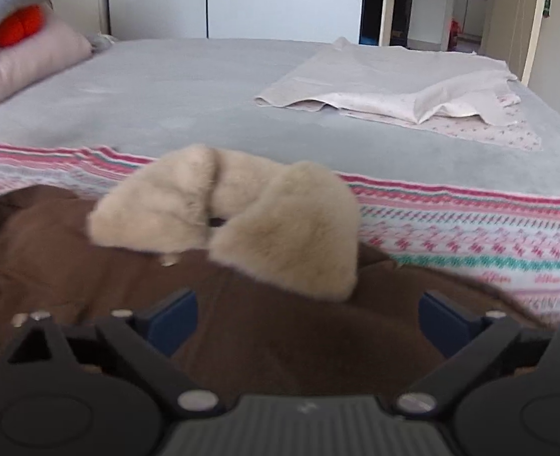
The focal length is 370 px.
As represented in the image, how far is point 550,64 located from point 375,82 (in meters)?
1.322

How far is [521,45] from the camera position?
58.20 inches

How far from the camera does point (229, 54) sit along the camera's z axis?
3.268ft

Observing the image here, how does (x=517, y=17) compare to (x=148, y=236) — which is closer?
(x=148, y=236)

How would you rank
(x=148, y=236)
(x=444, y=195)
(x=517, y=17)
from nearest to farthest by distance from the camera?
1. (x=148, y=236)
2. (x=444, y=195)
3. (x=517, y=17)

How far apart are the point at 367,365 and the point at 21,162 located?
59.4 cm

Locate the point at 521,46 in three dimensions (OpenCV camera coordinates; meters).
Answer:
(1.250, -0.937, 1.477)

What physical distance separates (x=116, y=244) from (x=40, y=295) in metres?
0.086

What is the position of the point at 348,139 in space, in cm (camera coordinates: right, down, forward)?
(10.4, -13.4, 55.1)

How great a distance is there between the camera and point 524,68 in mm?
1480

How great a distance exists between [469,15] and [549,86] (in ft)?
7.922

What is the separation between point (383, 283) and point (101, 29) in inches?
93.59

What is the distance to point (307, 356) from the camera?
0.236 metres

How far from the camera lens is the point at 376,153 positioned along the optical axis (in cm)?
52.1

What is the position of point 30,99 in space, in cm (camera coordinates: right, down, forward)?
(-65.7, -32.0, 77.3)

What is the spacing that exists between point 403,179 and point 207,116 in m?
0.355

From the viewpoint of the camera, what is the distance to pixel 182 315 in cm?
11.8

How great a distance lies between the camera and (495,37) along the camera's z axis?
6.030 feet

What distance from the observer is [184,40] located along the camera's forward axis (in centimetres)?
120.3

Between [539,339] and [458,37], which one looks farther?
[458,37]

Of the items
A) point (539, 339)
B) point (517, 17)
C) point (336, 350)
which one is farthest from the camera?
point (517, 17)

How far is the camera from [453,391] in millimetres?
59

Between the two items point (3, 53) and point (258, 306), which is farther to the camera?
point (3, 53)
